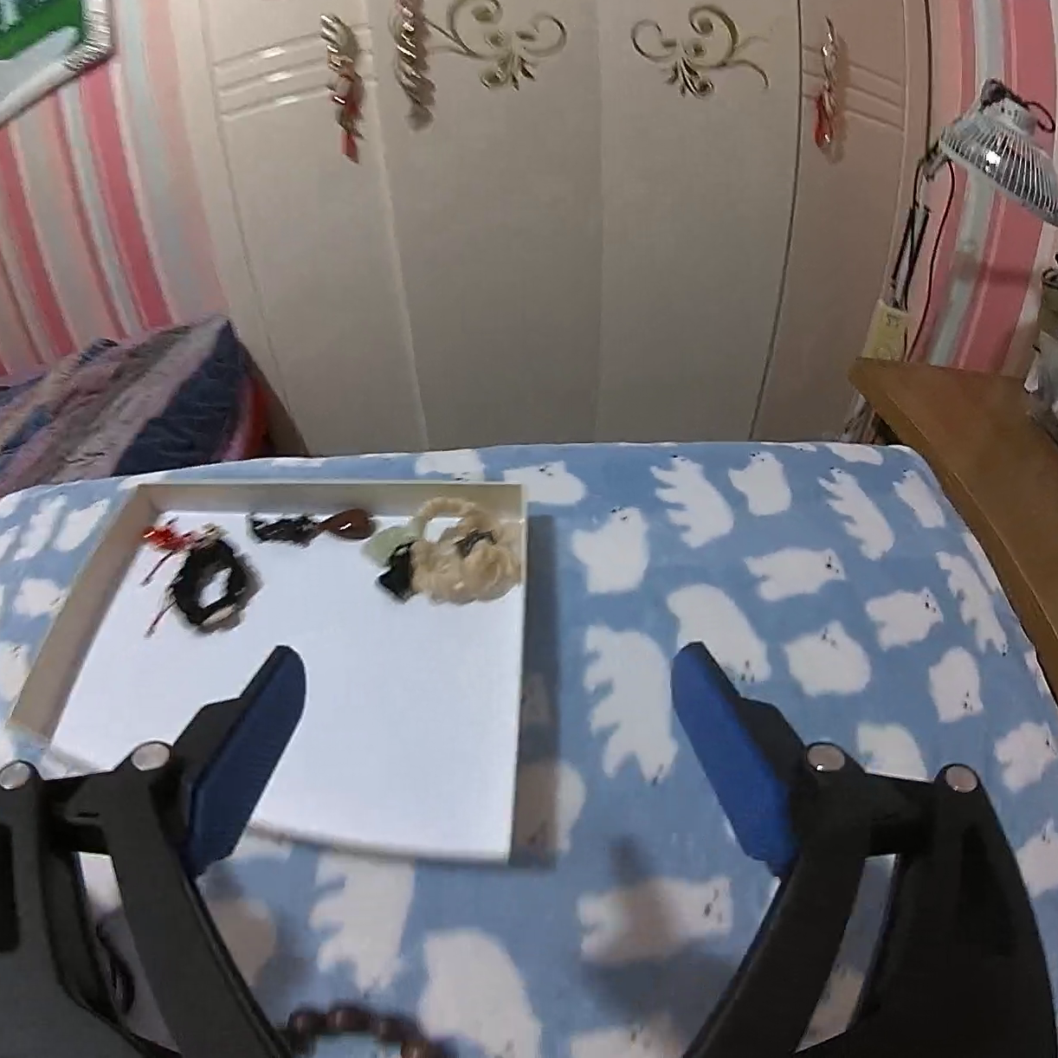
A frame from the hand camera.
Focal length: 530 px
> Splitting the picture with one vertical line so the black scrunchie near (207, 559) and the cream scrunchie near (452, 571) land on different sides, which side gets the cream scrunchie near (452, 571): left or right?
right
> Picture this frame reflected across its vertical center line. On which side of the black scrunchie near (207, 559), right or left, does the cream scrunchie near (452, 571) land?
left
